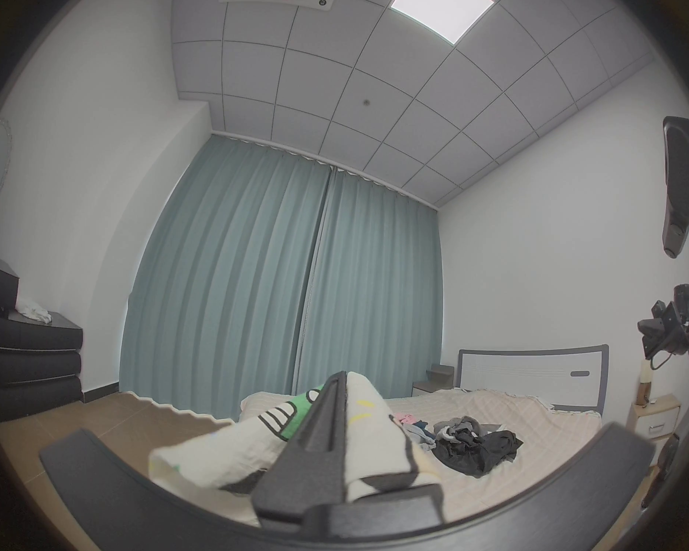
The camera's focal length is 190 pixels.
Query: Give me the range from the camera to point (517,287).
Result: 55.0 inches.
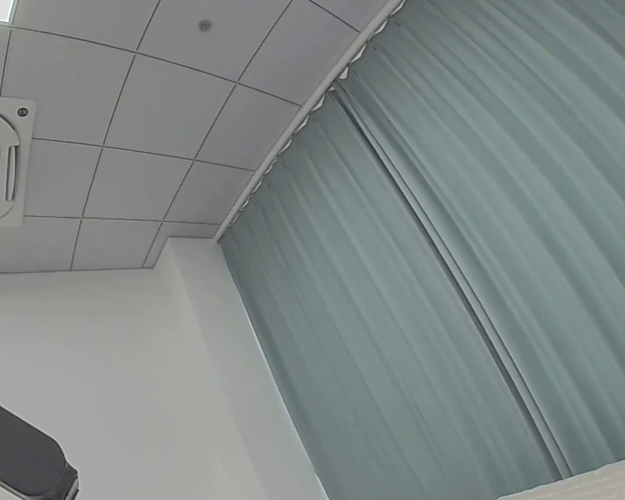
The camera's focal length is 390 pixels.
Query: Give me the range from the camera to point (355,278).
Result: 89.7 inches.
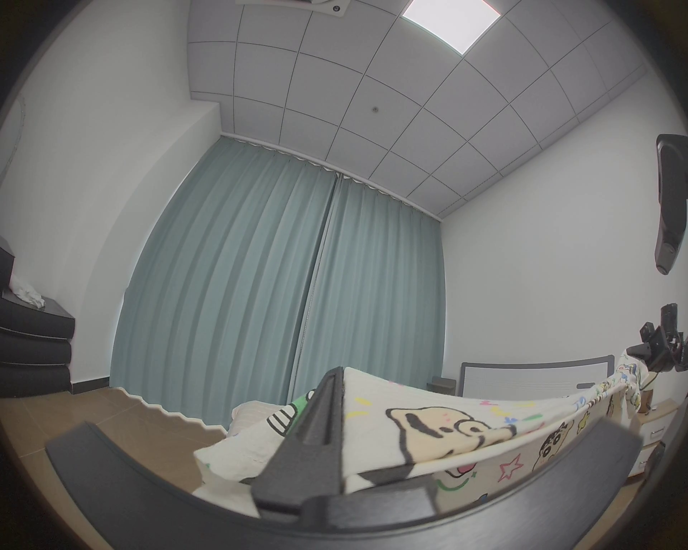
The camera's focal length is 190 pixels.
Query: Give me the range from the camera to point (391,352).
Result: 69.7 inches.
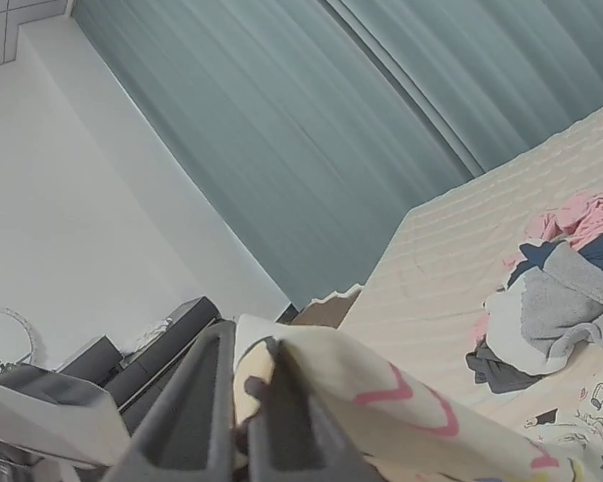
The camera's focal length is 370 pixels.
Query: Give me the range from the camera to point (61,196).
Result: 89.6 inches.
